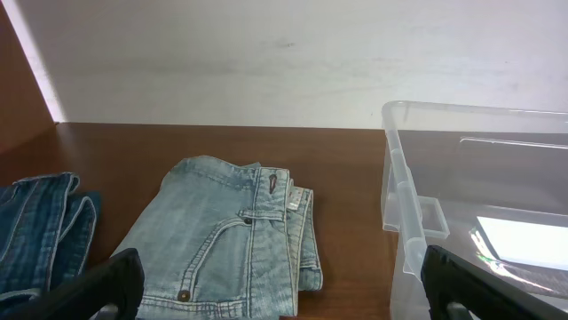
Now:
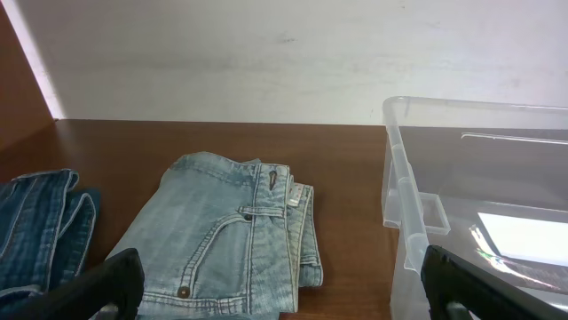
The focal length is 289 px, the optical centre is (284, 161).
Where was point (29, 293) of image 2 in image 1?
[30, 297]
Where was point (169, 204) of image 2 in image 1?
[169, 207]
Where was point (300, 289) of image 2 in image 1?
[300, 292]
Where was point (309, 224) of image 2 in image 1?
[308, 228]
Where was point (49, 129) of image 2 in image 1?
[50, 132]
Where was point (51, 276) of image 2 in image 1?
[51, 280]
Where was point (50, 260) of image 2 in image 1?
[50, 263]
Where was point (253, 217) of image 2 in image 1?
[253, 220]
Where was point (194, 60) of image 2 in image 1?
[195, 64]
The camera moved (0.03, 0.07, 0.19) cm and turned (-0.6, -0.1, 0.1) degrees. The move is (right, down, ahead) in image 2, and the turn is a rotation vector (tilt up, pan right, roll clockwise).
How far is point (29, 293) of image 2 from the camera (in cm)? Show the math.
Same point in image 1: (30, 297)
Lens distortion: small
Corrected for the turn = (30, 297) rotated by (0.6, 0.1, -0.1) degrees = (32, 294)
Shift in x = 32 − 29 = 3 px, too small to triangulate
Estimated depth ≈ 23.0 cm
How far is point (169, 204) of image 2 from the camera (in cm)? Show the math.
Same point in image 1: (169, 207)
Lens distortion: small
Corrected for the turn = (169, 207) rotated by (0.6, 0.1, -0.1) degrees = (170, 204)
Shift in x = 170 − 169 = 1 px, too small to triangulate
Estimated depth ≈ 32.4 cm
